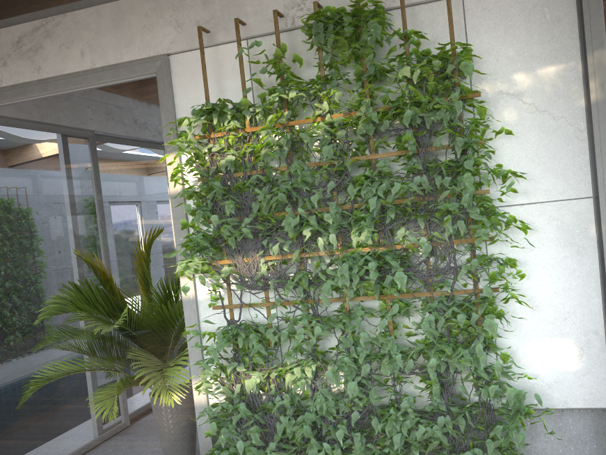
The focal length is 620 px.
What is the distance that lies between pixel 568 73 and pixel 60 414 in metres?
3.28

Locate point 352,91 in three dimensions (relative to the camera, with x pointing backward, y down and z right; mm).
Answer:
(-2844, -624, 227)

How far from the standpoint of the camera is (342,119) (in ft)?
9.15

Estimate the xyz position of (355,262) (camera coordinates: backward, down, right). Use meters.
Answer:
(-2.81, 0.16, 0.24)

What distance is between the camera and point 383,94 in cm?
294

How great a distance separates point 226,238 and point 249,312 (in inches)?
15.6

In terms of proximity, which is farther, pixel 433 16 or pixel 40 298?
pixel 40 298

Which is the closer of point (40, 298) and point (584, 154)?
point (584, 154)

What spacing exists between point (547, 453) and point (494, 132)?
1.52 metres

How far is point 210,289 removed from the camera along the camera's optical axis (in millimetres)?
3110

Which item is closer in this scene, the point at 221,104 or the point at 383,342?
the point at 383,342

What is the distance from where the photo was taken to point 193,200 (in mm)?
3163

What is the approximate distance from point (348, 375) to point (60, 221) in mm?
1898

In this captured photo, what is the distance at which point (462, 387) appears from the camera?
2735mm

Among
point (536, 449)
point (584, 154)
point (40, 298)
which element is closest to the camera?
point (584, 154)

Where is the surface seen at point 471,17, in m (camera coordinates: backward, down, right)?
(-2.80, -0.95, 0.76)

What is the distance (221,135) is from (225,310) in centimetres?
91

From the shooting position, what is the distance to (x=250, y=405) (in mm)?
3073

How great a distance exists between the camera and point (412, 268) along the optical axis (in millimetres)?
2798

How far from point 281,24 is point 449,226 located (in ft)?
4.21

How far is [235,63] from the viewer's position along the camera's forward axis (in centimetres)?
317

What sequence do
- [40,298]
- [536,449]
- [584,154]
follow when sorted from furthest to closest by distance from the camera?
[40,298]
[536,449]
[584,154]

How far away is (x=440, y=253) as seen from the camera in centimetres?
275
